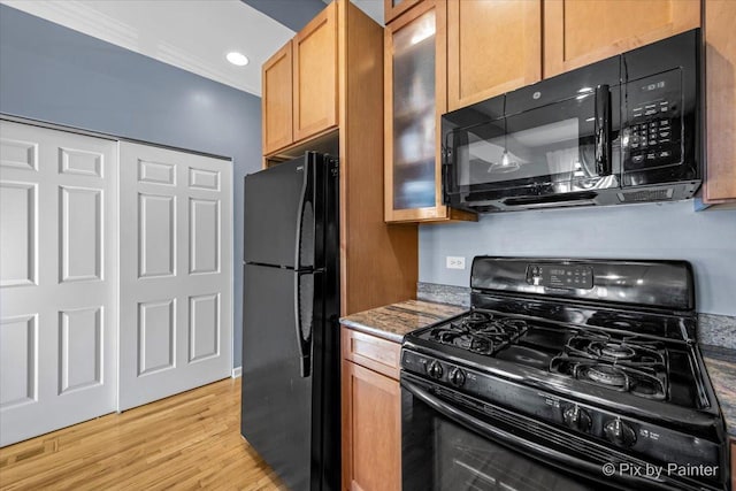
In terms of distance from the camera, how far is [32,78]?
6.54 feet

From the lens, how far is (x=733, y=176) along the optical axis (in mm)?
847

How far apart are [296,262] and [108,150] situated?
6.69ft

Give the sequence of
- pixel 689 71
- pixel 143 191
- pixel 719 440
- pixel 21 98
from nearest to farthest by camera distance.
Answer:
pixel 719 440, pixel 689 71, pixel 21 98, pixel 143 191

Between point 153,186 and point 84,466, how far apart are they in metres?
1.89

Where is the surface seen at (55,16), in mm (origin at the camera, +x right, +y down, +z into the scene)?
(-1997, -1463, 2018)

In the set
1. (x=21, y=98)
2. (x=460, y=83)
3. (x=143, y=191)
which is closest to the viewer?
(x=460, y=83)

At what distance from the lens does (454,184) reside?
1380 millimetres

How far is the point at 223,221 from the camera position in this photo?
9.55 ft

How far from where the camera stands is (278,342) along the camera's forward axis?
1604mm

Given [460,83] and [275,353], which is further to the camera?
[275,353]

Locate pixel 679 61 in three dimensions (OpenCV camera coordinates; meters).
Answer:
(0.88, -0.52, 0.89)

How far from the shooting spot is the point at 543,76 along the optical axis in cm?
115

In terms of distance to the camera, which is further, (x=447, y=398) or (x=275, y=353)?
(x=275, y=353)

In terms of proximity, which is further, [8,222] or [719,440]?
[8,222]

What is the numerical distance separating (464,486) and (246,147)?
3022 mm

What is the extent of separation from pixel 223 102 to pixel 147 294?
5.80 feet

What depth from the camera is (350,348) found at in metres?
1.45

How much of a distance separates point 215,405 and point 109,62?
8.79 ft

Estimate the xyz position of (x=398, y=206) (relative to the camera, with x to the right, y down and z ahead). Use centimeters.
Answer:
(16, -20, 165)

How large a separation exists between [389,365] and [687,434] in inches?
33.4

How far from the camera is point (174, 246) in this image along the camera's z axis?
2637 mm

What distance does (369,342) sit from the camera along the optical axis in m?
1.35
